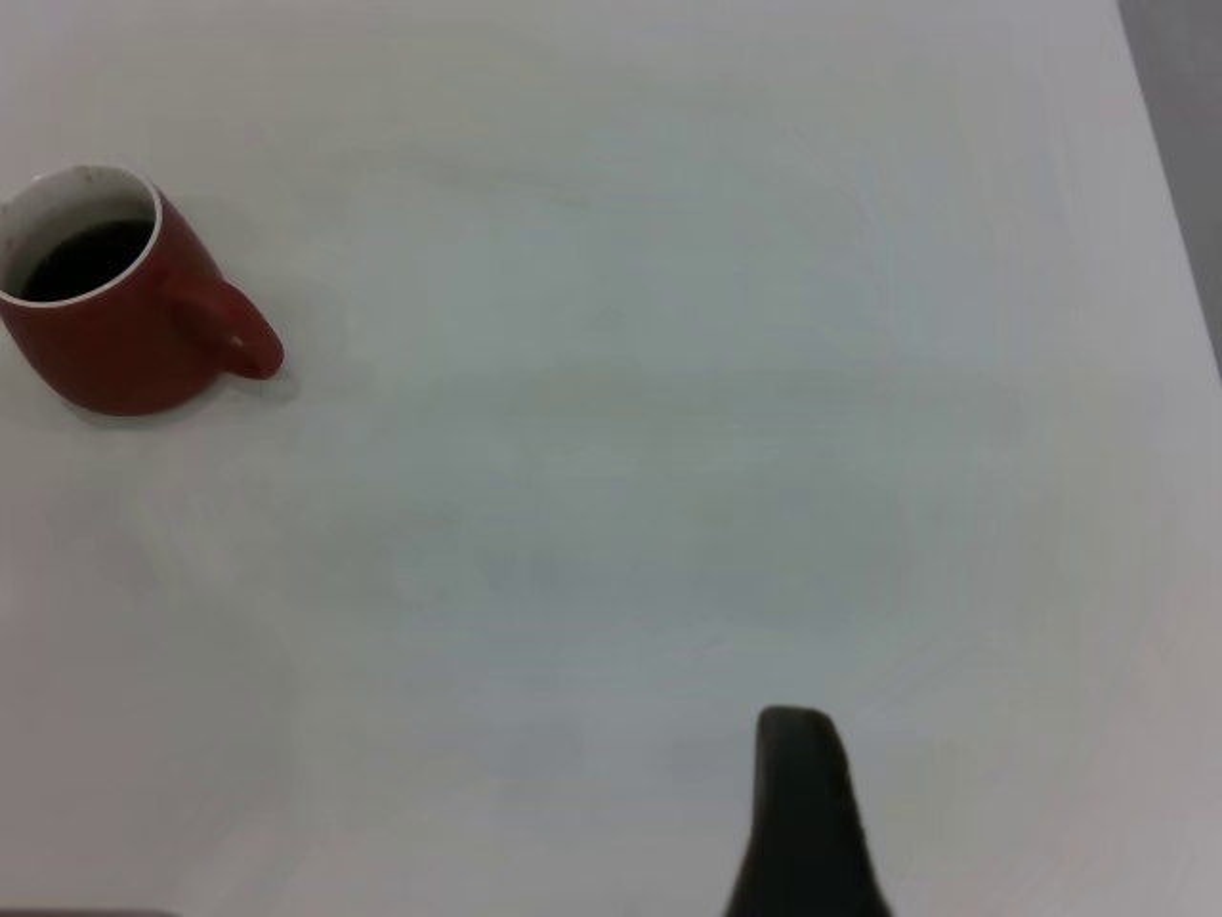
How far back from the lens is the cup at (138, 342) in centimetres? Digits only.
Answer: 52.4
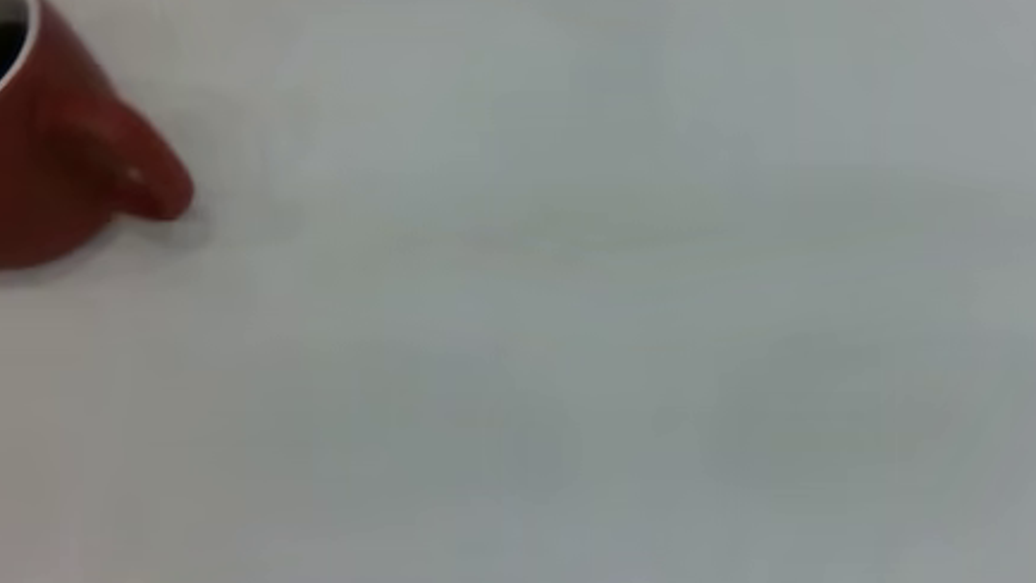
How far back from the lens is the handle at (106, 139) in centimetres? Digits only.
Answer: 51.8
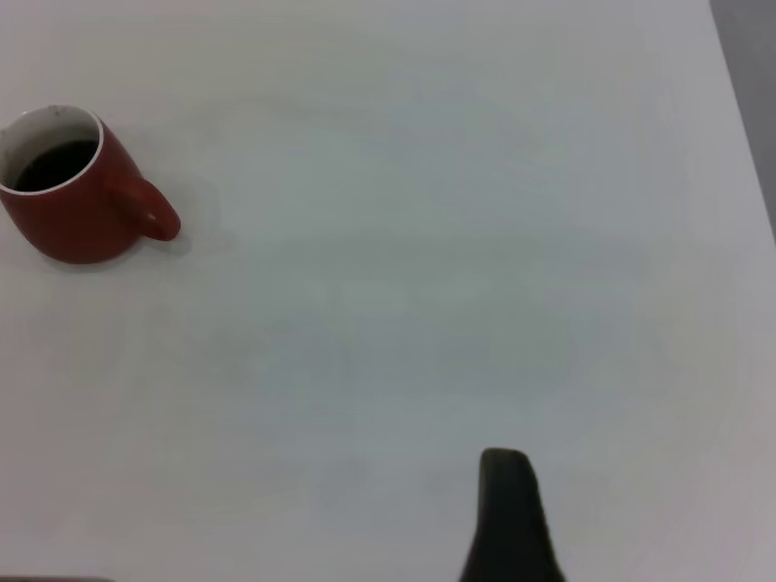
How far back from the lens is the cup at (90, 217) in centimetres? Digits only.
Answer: 52.5
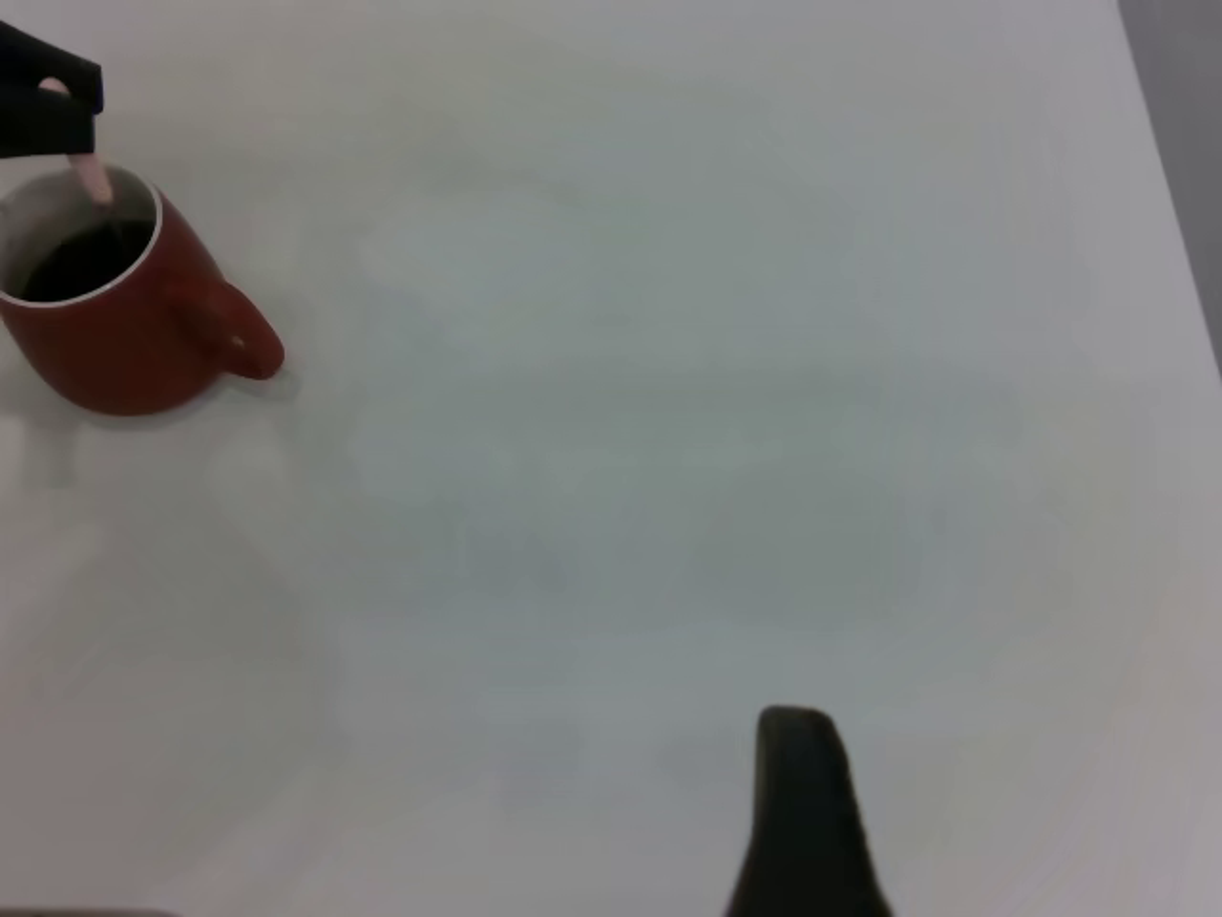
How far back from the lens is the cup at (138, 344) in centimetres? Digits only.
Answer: 52.5
